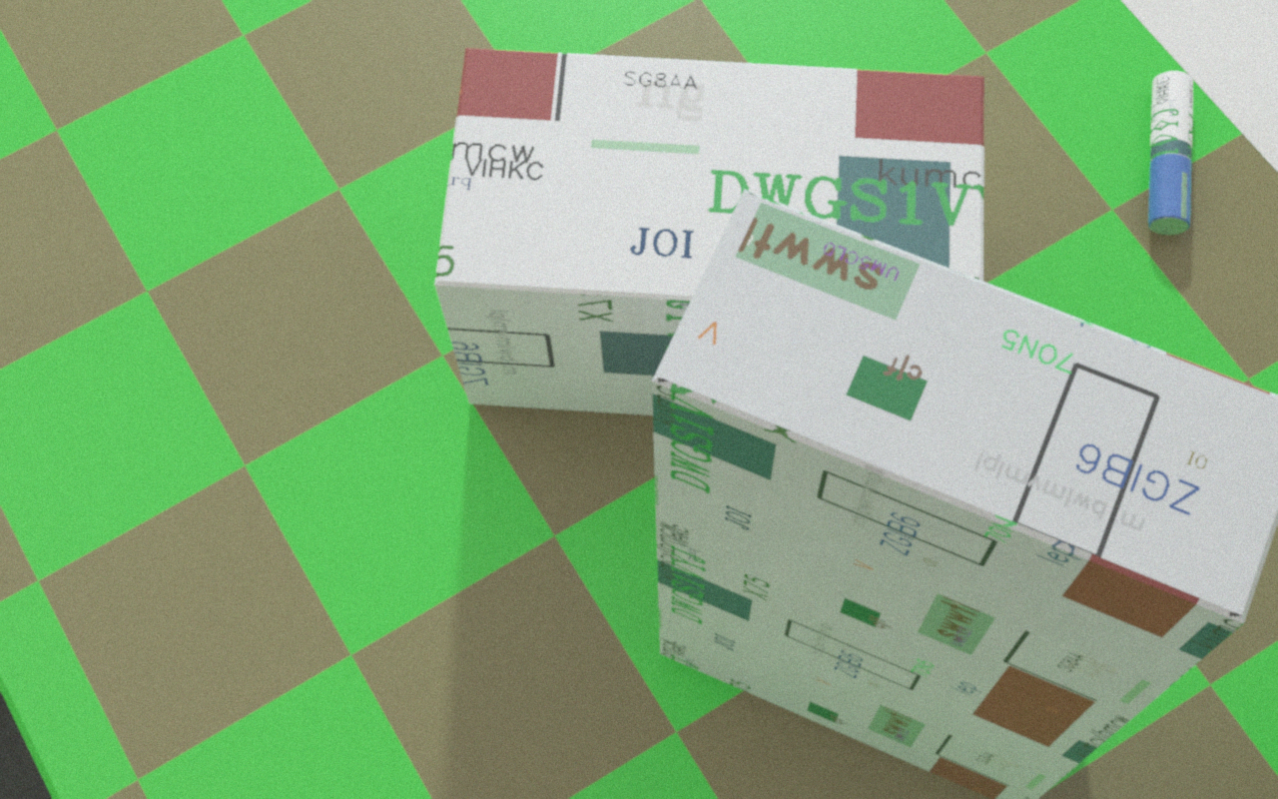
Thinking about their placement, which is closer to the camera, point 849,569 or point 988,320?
point 988,320

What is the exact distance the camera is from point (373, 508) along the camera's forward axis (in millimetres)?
444

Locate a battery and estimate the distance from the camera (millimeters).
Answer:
(1170, 153), 465 millimeters

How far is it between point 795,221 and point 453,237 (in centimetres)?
13.2

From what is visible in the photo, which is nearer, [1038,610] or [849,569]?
[1038,610]

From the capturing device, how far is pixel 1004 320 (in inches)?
10.60

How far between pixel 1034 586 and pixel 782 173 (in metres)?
0.147

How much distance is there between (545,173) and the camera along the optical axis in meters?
0.396

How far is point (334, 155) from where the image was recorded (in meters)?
0.481

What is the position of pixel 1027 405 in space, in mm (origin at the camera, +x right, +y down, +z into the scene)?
(58, 1, 264)

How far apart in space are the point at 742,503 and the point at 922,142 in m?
0.131

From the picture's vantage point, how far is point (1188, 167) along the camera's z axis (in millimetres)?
465

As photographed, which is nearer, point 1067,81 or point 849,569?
point 849,569

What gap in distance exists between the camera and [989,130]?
48.0cm

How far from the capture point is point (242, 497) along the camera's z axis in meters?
0.446

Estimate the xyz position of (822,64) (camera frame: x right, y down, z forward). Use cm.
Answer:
(5.0, -9.2, 48.9)

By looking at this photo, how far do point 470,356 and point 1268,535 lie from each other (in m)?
0.214

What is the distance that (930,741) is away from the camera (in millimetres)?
391
